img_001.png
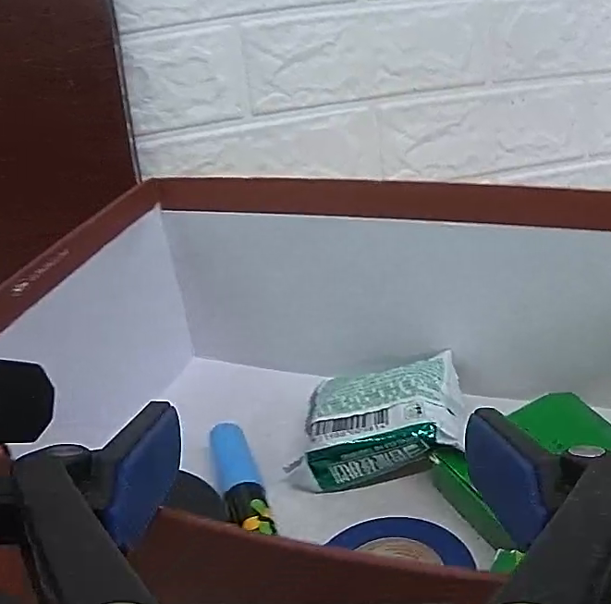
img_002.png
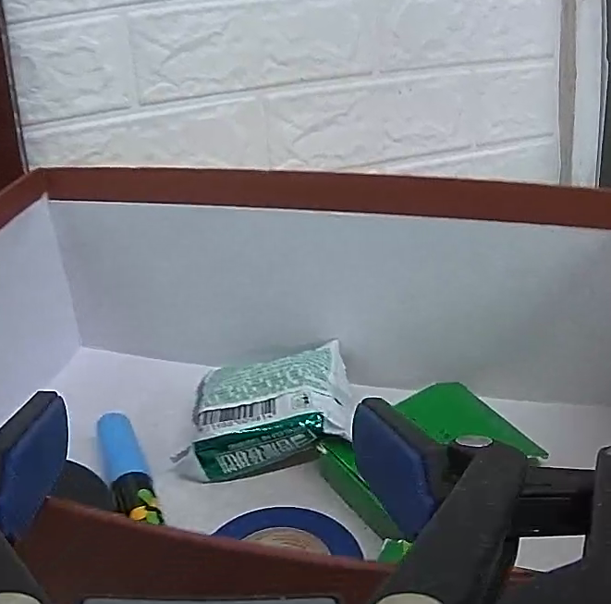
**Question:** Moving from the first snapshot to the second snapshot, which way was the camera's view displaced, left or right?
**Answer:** Right

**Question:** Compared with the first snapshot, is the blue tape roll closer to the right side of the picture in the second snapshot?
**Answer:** No

